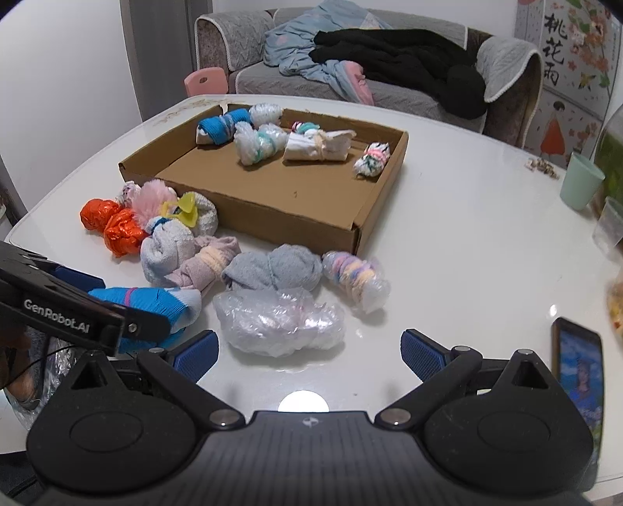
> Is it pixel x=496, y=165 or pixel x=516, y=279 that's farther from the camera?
It would be pixel x=496, y=165.
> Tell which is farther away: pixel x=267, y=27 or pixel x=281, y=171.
Pixel x=267, y=27 sits farther back.
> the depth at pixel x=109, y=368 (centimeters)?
Approximately 7.4 cm.
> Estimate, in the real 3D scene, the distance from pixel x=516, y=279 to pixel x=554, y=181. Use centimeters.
Straight line: 32.7 cm.
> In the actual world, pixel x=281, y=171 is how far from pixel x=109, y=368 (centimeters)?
I get 31.4 cm.
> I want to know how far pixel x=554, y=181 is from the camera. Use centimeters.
I'd say 37.9 cm.
